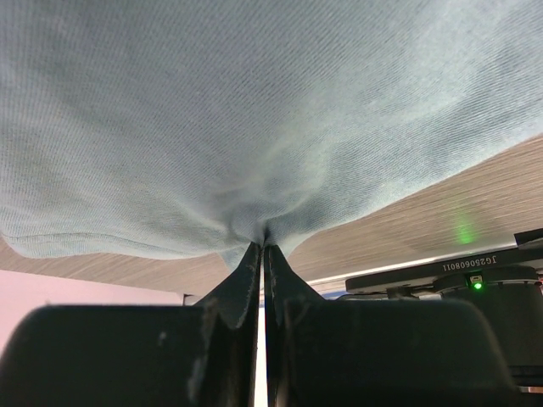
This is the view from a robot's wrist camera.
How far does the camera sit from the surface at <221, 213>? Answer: 4.9 inches.
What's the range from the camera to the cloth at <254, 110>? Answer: The cloth at <254, 110> sits about 3.1 inches away.
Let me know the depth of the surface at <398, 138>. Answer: 3.7 inches, roughly.
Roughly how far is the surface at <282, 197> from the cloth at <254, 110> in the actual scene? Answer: Roughly 1.8 inches.
